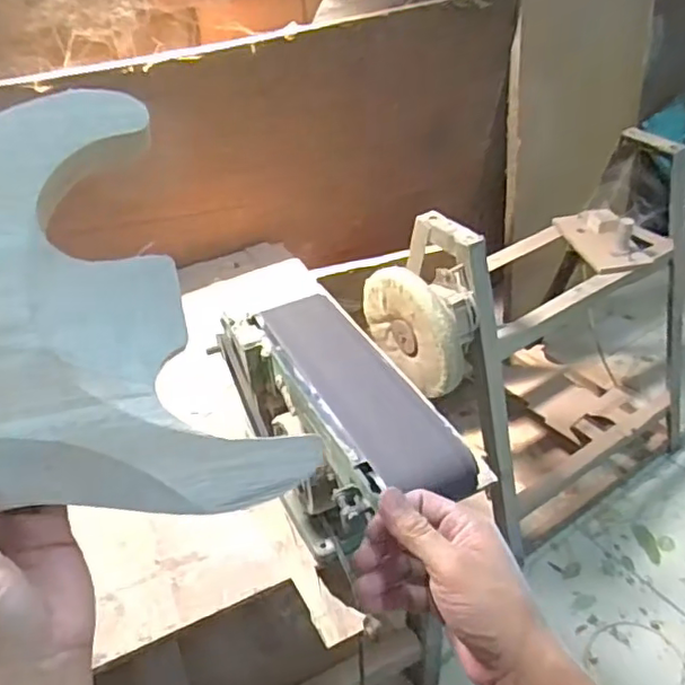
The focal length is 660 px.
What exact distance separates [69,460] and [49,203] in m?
0.158

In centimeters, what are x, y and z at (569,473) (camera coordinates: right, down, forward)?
(59.0, 34.1, 172.1)

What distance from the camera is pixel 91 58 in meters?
1.283

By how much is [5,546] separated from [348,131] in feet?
4.299

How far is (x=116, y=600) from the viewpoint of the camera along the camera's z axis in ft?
2.899

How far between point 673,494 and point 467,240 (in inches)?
40.63

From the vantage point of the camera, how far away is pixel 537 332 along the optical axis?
2.060 metres

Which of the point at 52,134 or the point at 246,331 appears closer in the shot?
the point at 52,134

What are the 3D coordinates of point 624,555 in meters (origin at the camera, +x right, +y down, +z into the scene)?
(0.720, 0.545, 1.687)

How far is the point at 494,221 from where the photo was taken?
202.4 centimetres

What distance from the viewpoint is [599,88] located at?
2016 mm

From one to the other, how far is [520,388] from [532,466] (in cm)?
23.2

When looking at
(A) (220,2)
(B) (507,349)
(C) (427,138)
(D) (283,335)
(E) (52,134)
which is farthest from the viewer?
(B) (507,349)

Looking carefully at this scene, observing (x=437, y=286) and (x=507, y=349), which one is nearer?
(x=437, y=286)

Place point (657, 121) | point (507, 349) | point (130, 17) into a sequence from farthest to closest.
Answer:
1. point (657, 121)
2. point (507, 349)
3. point (130, 17)

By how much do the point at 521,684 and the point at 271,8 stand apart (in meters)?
1.533

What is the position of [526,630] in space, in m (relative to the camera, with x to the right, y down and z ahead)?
(0.105, 0.165, 0.377)

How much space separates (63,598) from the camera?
373 mm

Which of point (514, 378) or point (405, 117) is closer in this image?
point (405, 117)

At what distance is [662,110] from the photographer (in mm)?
2533

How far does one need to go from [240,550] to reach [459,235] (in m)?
0.716

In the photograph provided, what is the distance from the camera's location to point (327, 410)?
0.772 m

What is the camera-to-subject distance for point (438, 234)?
4.357 ft
